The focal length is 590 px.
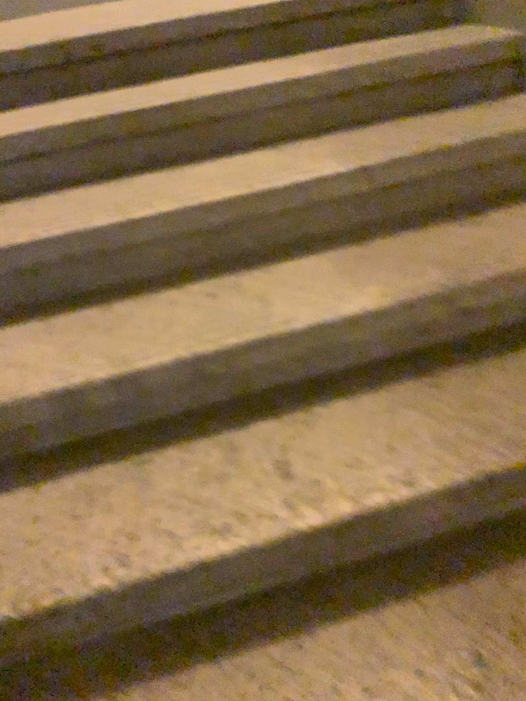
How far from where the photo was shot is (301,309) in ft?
3.77

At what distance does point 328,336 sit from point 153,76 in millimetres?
1076

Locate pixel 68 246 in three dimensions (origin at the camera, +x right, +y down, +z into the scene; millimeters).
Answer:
(-422, -211, 1296)

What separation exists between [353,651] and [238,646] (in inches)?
6.9

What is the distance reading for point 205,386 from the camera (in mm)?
1143

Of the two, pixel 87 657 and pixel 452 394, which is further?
pixel 452 394

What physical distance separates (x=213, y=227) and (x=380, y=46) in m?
0.79

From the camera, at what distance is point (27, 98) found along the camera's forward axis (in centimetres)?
168

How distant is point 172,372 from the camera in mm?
1077

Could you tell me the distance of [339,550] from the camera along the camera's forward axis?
984mm

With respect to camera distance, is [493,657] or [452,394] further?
[452,394]

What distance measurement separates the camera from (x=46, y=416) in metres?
1.11

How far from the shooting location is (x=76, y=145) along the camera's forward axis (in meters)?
1.49

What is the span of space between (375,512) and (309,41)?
4.90 feet

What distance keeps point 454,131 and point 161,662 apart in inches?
51.5

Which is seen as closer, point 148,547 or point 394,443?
point 148,547

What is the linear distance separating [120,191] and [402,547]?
39.0 inches

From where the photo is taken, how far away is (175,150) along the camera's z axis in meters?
1.55

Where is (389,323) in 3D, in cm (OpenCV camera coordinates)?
(26, -4, 120)

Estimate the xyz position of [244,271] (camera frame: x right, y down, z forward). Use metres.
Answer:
(-0.04, -0.16, 1.33)

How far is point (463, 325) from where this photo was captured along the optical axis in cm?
125

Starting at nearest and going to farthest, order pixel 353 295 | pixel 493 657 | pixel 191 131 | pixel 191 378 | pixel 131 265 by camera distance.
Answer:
pixel 493 657, pixel 191 378, pixel 353 295, pixel 131 265, pixel 191 131

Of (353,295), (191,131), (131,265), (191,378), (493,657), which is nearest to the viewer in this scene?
(493,657)
